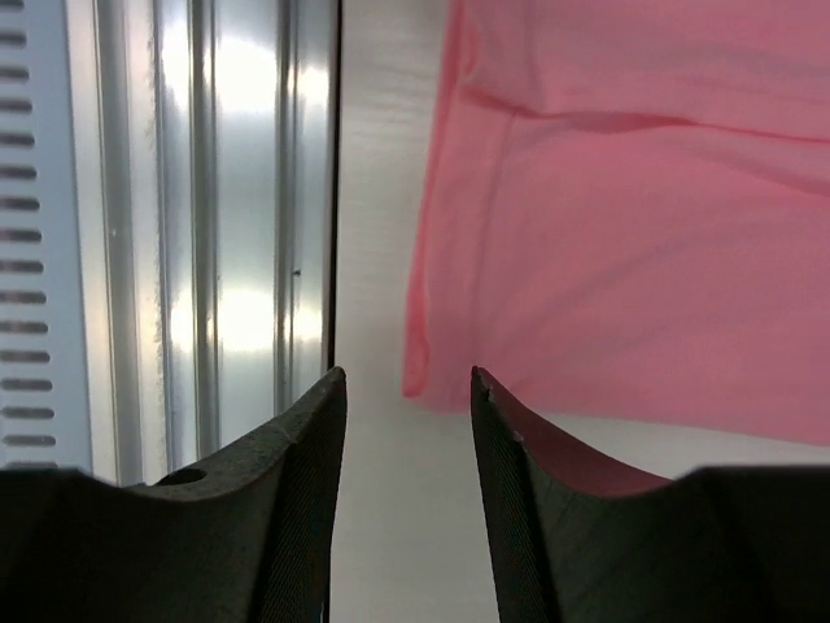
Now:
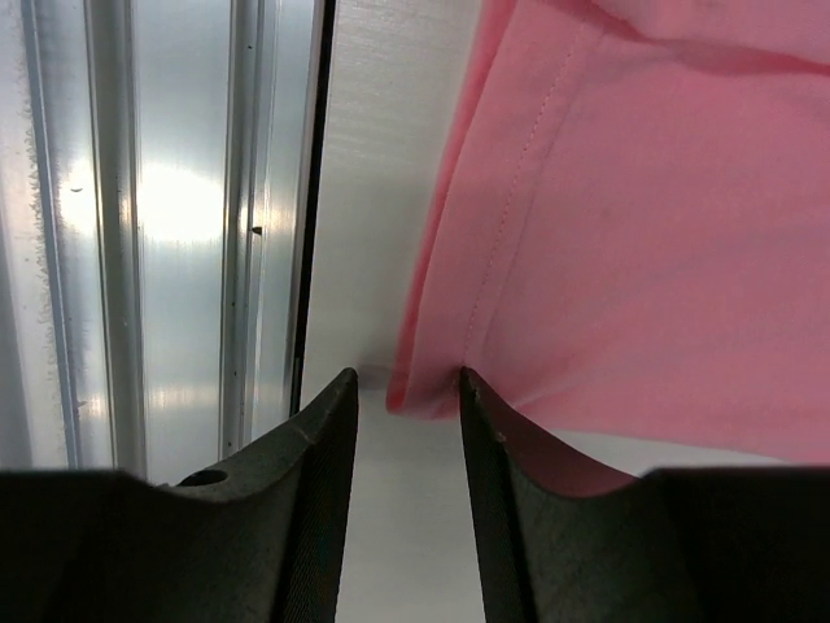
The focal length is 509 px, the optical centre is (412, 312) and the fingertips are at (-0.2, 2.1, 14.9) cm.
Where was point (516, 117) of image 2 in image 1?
[465, 177]
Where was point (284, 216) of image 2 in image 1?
[314, 263]
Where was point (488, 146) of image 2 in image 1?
[448, 199]
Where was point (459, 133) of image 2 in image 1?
[428, 193]
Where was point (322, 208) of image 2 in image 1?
[340, 254]
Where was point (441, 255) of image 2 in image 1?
[432, 270]
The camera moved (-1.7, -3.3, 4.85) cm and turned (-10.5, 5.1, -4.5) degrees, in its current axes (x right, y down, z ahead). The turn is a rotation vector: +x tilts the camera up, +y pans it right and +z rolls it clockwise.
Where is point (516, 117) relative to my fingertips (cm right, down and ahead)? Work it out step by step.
Match in image 1: (465, 177)
Lens distortion: small
Without the rotation = (465, 177) rotated by (10.5, -5.1, 4.5) degrees = (436, 75)
Shift in x = 436 − 516 = -80 px
Pixels from centre = 436 − 412 = 24 px
Depth = (focal length × move right − pixels from centre × move ahead) / shift = (509 × (-1.7) − 24 × 4.85) / (-80) = (-865.3 − 116.4) / (-80) = -981.7 / (-80) = 12.3 cm
Right of the camera = (x − centre x) × depth / focal length = (516 − 412) × 12.3 / 509 = 2.5 cm
Down from the camera = (y − centre y) × depth / focal length = (117 − 312) × 12.3 / 509 = -4.7 cm
From the fingertips = (right, down, depth) − fingertips = (2.5, -4.7, 12.3) − (-0.2, 2.1, 14.9) = (2.7, -6.8, -2.6) cm
Between the fingers? no
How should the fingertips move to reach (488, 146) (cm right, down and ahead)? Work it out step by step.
Match in image 1: (448, 199)
Lens distortion: small
Without the rotation = (448, 199) rotated by (10.5, -5.1, 4.5) degrees = (416, 98)
Shift in x = 416 − 488 = -72 px
Pixels from centre = 416 − 412 = 4 px
Depth = (focal length × move right − pixels from centre × move ahead) / shift = (509 × (-1.7) − 4 × 4.85) / (-72) = (-865.3 − 19.4) / (-72) = -884.7 / (-72) = 12.3 cm
Right of the camera = (x − centre x) × depth / focal length = (488 − 412) × 12.3 / 509 = 1.8 cm
Down from the camera = (y − centre y) × depth / focal length = (146 − 312) × 12.3 / 509 = -4.0 cm
From the fingertips = (right, down, depth) − fingertips = (1.8, -4.0, 12.3) − (-0.2, 2.1, 14.9) = (2.0, -6.1, -2.6) cm
Between the fingers? no
